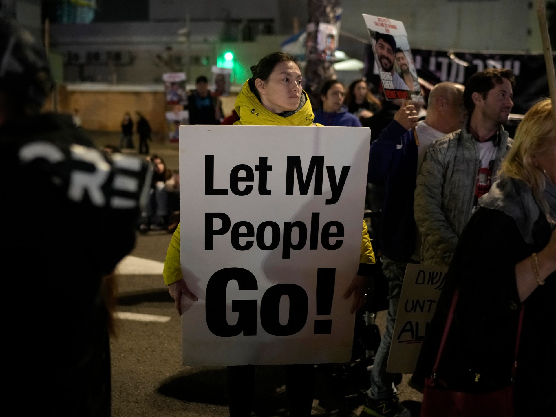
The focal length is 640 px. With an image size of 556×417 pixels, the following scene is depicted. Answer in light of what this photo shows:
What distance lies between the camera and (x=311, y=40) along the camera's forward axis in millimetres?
10648

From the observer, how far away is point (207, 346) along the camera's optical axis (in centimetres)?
314

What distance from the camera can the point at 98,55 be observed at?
156 ft

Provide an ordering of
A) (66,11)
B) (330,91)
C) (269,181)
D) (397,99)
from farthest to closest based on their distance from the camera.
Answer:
(66,11) > (330,91) > (397,99) > (269,181)

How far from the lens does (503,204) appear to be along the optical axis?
231 centimetres

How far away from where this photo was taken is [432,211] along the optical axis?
12.1 ft

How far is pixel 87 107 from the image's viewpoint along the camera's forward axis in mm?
37390

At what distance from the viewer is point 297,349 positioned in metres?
3.18

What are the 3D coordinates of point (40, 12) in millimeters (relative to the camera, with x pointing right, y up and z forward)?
(-14385, 11908, 38925)

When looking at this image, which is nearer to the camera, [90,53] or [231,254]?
[231,254]

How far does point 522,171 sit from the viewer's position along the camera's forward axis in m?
2.42

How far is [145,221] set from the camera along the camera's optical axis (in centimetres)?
1117

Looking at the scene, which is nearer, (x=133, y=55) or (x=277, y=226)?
(x=277, y=226)

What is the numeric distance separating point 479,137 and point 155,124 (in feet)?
109

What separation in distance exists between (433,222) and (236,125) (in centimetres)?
136

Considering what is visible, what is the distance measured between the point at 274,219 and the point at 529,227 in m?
1.19

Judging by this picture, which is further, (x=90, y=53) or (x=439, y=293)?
(x=90, y=53)

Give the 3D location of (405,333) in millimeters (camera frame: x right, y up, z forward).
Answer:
(669, -659, 3374)

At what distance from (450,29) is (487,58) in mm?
27440

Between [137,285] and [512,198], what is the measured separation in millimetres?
5642

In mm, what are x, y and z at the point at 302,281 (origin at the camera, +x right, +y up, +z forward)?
(118, -357, 3131)

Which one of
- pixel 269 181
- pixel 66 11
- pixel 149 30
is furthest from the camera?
pixel 66 11

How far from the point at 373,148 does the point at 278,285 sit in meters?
1.22
